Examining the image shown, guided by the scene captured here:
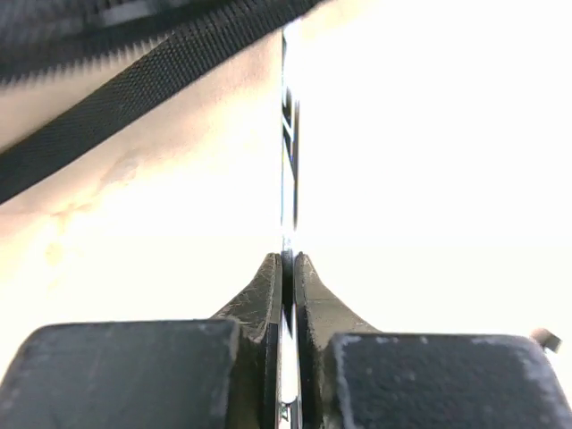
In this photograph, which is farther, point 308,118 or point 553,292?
point 553,292

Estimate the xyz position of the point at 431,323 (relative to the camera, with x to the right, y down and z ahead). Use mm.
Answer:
(86, 65, 218)

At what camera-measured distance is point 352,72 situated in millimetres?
182

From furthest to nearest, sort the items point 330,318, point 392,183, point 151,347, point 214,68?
point 392,183, point 214,68, point 330,318, point 151,347

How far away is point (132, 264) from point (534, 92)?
246 mm

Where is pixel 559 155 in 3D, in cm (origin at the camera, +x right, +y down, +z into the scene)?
(14.4, -3.5, 18.8)

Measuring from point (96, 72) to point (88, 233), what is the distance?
93mm

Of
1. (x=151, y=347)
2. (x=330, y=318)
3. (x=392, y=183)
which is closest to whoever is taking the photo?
(x=151, y=347)

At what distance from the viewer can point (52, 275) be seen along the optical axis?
0.723ft

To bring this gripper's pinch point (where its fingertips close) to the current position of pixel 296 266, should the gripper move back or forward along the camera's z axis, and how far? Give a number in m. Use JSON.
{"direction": "back", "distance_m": 0.022}

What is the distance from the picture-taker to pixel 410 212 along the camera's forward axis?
0.656ft

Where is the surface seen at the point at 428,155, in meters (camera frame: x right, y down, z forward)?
(0.074, -0.036, 0.192)

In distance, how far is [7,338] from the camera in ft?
0.769

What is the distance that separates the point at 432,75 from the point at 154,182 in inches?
6.39

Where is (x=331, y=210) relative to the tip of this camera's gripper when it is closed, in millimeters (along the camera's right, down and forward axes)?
(23, -23, 52)

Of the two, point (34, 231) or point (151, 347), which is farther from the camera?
point (34, 231)

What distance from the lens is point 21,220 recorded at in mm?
211

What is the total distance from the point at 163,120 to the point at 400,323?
18.5 cm

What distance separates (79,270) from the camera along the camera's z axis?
8.60 inches

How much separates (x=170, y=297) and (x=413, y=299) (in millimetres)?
151

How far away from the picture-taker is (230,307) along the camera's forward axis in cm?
8.9

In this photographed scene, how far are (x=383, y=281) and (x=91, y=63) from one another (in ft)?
0.652

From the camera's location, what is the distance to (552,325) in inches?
8.48

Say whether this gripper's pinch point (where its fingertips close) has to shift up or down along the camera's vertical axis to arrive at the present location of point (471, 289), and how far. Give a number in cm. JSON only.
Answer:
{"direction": "down", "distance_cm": 2.4}

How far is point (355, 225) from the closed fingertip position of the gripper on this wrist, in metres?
0.067

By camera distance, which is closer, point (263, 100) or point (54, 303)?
point (263, 100)

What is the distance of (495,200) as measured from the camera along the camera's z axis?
0.196 meters
